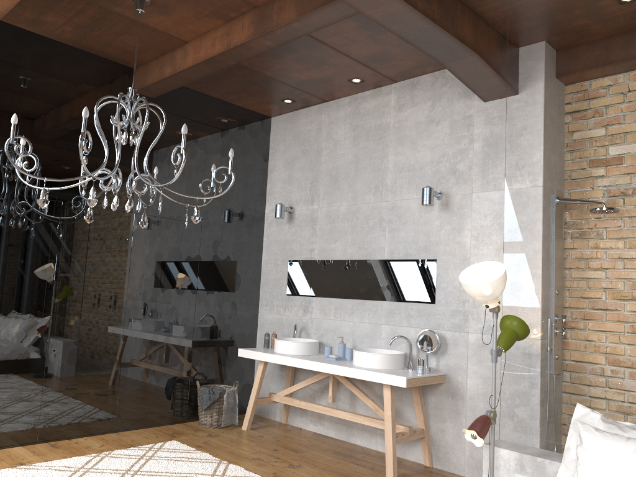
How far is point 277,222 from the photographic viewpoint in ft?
20.1

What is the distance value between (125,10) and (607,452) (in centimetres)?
417

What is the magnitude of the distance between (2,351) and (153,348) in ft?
4.29

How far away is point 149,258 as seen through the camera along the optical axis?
17.2 feet

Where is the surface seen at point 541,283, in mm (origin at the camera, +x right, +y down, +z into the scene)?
(1376, 278, 3395)

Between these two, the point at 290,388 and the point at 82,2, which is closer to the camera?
the point at 82,2

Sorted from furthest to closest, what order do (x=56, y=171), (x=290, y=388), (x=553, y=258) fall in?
1. (x=290, y=388)
2. (x=56, y=171)
3. (x=553, y=258)

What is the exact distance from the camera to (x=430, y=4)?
343 cm

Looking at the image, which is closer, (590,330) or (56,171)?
(590,330)

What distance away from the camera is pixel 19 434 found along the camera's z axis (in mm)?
4392

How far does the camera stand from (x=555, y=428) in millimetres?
3240

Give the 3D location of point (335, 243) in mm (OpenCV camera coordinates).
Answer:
(177, 46, 5493)

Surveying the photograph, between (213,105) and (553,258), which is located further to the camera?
(213,105)

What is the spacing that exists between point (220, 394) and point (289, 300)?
120cm

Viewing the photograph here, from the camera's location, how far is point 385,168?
16.9 feet

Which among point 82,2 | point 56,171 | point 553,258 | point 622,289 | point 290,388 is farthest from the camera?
point 290,388

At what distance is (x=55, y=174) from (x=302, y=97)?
2.49 meters

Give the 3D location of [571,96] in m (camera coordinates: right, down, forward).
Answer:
(1.56, -0.88, 3.40)

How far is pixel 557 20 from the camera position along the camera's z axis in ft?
11.5

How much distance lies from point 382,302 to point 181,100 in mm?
2848

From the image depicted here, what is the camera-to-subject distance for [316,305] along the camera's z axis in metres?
5.58

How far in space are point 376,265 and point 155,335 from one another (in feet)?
7.25

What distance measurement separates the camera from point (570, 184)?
334cm
